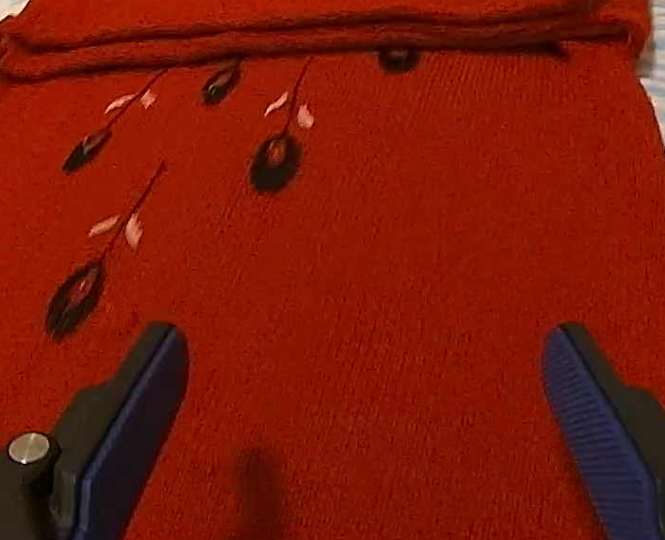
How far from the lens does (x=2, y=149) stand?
26.7cm

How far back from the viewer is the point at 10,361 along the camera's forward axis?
18.3cm

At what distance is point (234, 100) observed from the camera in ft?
0.806

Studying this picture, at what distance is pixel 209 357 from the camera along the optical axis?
169 mm

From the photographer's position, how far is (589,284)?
154 millimetres

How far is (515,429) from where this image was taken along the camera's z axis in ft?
0.444

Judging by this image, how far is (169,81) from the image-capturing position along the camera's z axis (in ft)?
0.880

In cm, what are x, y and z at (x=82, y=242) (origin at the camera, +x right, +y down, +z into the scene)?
(-9.7, -0.8, 21.1)

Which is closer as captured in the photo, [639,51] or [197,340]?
[197,340]

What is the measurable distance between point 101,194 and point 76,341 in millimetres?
71

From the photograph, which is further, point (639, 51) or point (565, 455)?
point (639, 51)

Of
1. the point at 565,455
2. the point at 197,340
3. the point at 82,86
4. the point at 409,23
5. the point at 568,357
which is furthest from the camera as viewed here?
the point at 82,86

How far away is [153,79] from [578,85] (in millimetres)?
202

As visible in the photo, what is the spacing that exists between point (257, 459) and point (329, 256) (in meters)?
0.068

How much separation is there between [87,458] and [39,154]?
229 millimetres

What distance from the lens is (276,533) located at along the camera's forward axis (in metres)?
0.134

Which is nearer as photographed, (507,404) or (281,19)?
(507,404)

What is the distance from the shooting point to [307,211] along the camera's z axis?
197mm

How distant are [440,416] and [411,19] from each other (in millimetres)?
177

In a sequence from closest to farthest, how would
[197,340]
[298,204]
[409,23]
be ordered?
[197,340], [298,204], [409,23]

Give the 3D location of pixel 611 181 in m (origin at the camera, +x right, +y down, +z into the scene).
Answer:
(0.092, -0.027, 0.174)

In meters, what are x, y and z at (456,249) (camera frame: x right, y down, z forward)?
(0.037, -0.006, 0.174)

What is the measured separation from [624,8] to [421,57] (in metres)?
0.098
